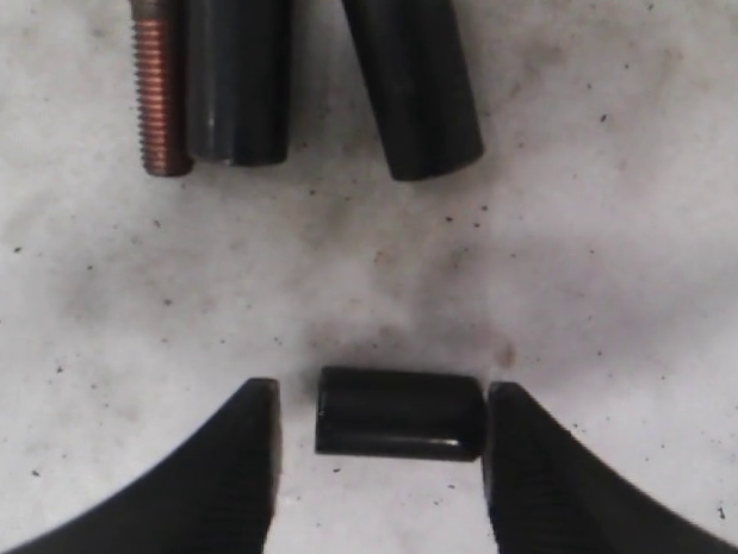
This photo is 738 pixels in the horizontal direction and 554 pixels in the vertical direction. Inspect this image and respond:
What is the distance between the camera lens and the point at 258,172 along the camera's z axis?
0.375 feet

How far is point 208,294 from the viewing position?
0.404 ft

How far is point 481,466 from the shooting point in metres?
0.141

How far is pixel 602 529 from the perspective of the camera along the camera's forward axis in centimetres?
7.8

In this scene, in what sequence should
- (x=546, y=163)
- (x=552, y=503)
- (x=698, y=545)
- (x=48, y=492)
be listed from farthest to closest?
(x=48, y=492) → (x=546, y=163) → (x=552, y=503) → (x=698, y=545)

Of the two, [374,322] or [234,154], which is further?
[374,322]

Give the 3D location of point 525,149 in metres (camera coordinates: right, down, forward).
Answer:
(0.031, -0.025, 0.116)

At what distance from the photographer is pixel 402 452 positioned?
12.4cm

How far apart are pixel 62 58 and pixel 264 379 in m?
0.072

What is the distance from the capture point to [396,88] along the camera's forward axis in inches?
3.81

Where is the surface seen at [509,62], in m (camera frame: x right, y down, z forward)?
(0.026, -0.040, 0.110)

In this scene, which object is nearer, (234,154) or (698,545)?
(698,545)

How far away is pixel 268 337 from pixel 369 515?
53 millimetres

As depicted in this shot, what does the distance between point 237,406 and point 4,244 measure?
57 mm

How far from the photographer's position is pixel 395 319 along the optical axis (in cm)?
12.8

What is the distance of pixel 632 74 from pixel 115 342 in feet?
0.385

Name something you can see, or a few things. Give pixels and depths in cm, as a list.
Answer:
- short black sleeve (401, 412): 12.0 cm

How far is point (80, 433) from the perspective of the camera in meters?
0.133
